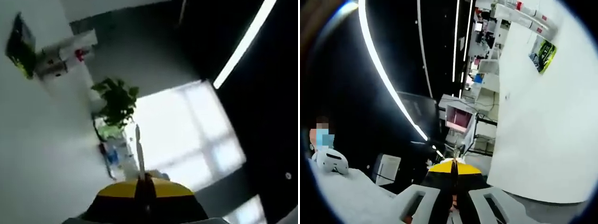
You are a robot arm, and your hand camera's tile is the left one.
dist pixel x=170, y=65 to the potted plant @ x=115, y=101 (m) = 2.1
far object pixel x=142, y=56 vs the potted plant @ x=115, y=101 = pixel x=142, y=56
d(pixel x=228, y=113, pixel x=84, y=85) (m) = 2.6
pixel x=228, y=113 depth (m) = 2.9
pixel x=203, y=202 depth value (m) = 2.3
real distance pixel x=203, y=202 to pixel x=142, y=56 (m) = 2.8
pixel x=84, y=85 depth estimate (m) = 1.1
